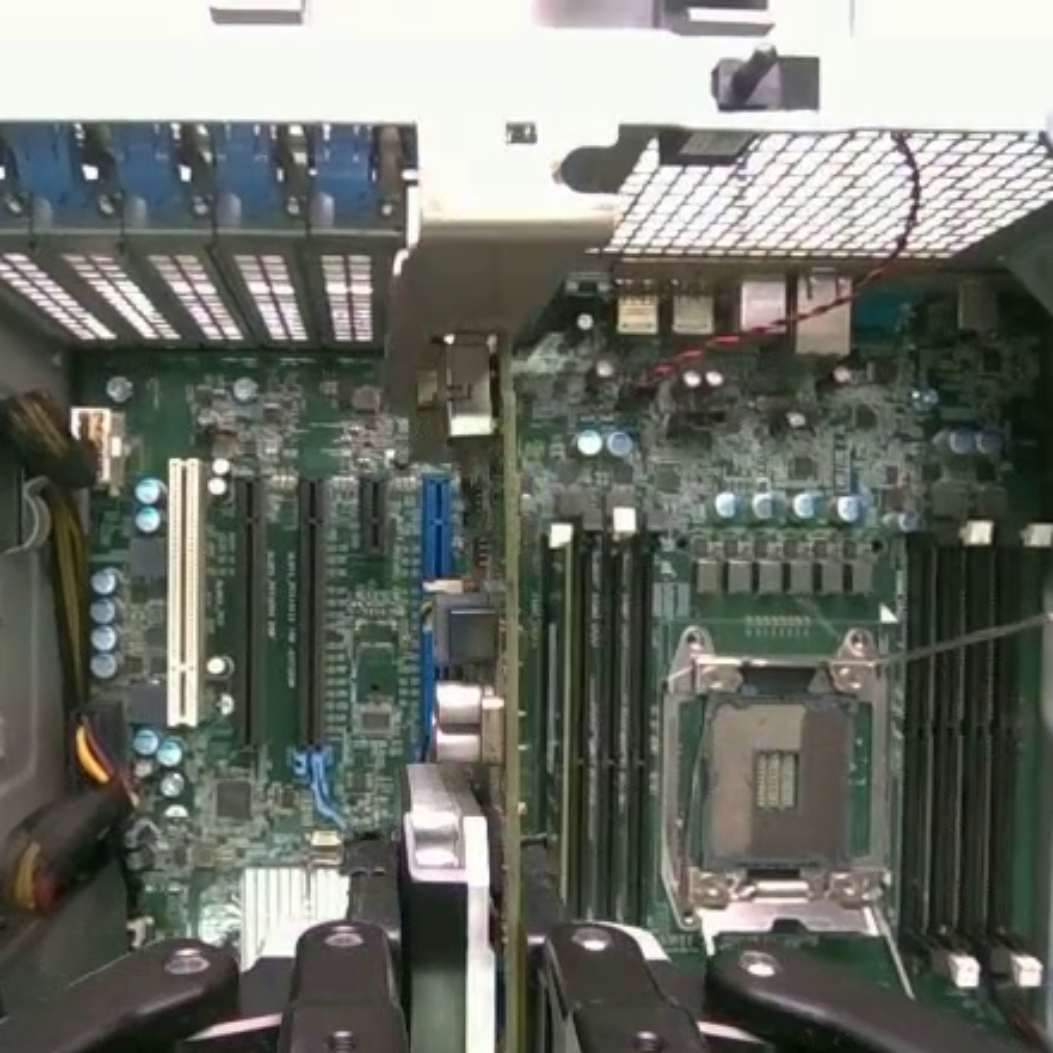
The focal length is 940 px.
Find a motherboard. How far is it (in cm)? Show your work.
Pixel: (772, 579)
Edge pixels: (91, 656), (1034, 650)
Size in pixels = sqrt((1034 - 91)^2 + (656 - 650)^2) = 943 px
True size ≈ 31.8 cm
Distance = focal length * true size / size in pixels = 940 * 31.8 / 943 = 31.7 cm
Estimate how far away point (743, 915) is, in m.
0.307
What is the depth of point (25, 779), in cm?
27.9
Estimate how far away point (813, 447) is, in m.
0.316
